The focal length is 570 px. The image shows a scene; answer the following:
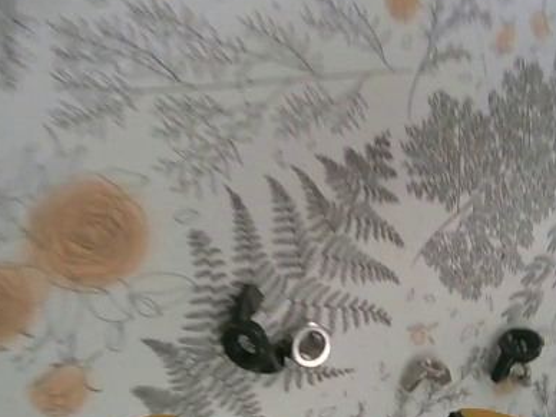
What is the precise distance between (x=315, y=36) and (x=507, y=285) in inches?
6.54

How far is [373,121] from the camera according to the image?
25.9cm

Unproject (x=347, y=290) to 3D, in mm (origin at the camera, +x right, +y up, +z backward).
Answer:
(32, -37, -254)

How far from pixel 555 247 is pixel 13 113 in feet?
0.914

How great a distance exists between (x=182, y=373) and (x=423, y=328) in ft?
0.395

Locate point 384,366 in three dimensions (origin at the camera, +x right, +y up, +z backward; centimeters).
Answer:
(5.1, -7.5, -26.3)

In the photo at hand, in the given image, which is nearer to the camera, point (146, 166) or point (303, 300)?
point (146, 166)

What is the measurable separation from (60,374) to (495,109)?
0.238 m

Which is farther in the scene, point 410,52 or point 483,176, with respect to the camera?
point 483,176

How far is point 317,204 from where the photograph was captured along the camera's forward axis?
0.810 ft

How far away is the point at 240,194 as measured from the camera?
0.232 meters

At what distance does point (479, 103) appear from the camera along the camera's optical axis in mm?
286

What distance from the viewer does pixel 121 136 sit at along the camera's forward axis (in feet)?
0.696

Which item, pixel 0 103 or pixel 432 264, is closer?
pixel 0 103

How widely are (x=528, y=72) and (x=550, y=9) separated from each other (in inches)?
1.60

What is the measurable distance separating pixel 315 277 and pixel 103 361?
9.3 cm

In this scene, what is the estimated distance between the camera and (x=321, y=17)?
247 millimetres

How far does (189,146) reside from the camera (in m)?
0.223

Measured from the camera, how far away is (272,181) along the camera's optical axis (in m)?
0.238

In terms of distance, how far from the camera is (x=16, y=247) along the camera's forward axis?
19.8cm

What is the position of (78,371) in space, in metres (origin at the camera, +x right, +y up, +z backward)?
(-0.073, -0.060, -0.207)

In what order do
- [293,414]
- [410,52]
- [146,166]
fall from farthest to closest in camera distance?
[410,52] → [293,414] → [146,166]

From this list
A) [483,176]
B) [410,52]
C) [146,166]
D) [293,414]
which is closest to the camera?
[146,166]
